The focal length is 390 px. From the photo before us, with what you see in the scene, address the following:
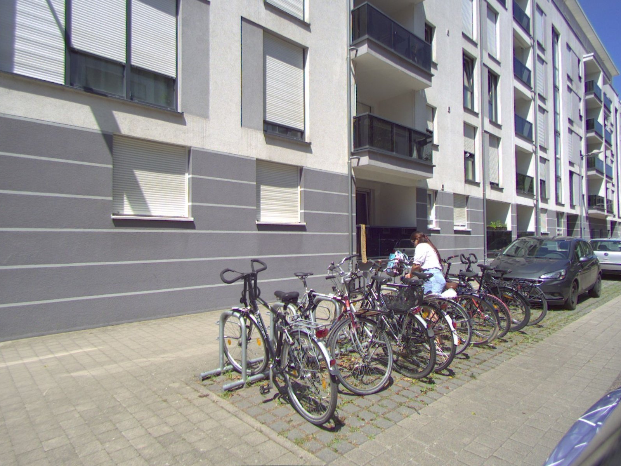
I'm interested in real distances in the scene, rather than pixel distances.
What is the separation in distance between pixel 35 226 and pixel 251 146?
4.25 metres

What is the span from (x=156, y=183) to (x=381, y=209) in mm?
8818

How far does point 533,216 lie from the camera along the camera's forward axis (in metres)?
21.8

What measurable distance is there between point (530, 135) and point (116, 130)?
21.0m

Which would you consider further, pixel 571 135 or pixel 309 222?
pixel 571 135

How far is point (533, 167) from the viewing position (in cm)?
2180

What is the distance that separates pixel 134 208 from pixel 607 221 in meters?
40.7

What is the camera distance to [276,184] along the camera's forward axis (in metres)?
8.70

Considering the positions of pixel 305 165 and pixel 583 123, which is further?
pixel 583 123

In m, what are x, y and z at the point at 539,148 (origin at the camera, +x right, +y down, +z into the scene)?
(12.34, -4.44, 21.86)

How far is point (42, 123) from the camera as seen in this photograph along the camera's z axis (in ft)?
17.4

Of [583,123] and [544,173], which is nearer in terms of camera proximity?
[544,173]

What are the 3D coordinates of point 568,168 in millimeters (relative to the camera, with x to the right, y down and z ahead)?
(16708, -4065, 26384)

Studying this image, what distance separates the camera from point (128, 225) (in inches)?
244

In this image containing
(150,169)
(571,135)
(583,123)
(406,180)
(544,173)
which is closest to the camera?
(150,169)

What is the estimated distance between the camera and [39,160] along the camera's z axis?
17.3 feet

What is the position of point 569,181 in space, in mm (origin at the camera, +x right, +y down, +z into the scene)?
(16685, -3215, 26321)

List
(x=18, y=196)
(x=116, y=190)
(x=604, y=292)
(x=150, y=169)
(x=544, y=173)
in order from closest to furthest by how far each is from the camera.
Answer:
(x=18, y=196)
(x=116, y=190)
(x=150, y=169)
(x=604, y=292)
(x=544, y=173)

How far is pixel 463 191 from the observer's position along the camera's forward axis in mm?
15246

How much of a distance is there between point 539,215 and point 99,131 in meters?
22.4

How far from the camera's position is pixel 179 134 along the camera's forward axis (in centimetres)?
688

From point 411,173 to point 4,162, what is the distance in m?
10.1

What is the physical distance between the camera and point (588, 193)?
30077 mm
